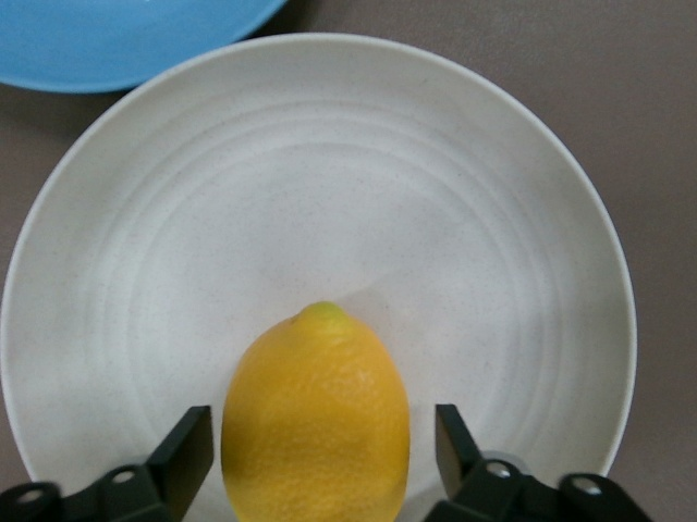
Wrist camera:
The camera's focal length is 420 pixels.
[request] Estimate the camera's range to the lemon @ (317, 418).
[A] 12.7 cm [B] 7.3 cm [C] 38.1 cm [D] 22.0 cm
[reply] A
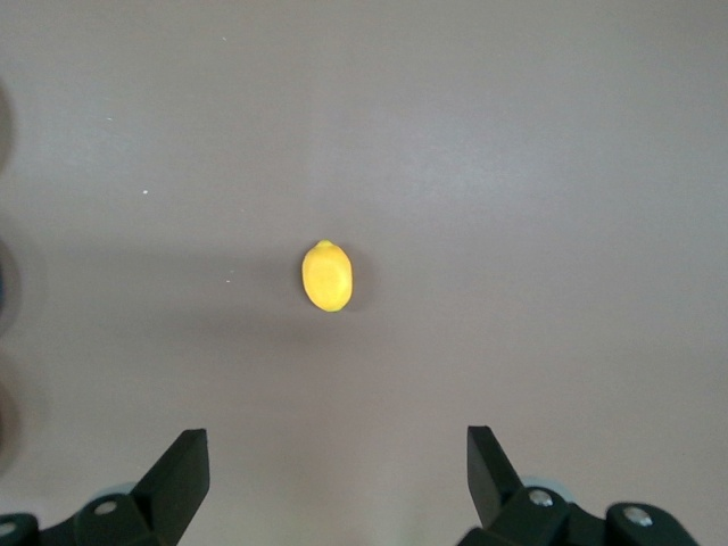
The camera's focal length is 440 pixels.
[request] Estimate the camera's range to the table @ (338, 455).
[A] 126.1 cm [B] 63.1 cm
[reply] B
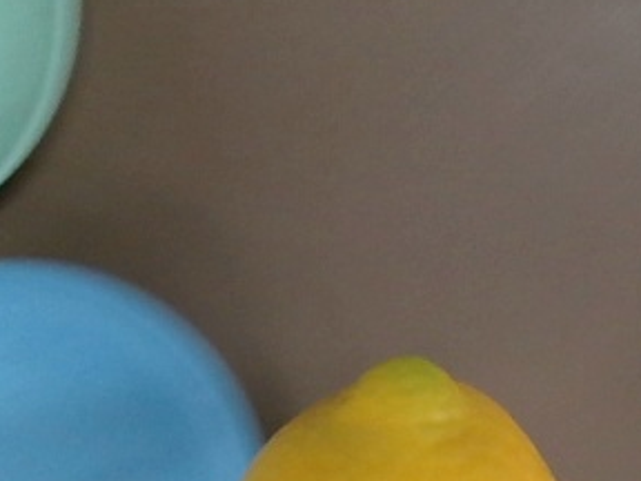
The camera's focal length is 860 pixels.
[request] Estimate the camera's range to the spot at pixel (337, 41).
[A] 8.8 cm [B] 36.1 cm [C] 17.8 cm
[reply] B
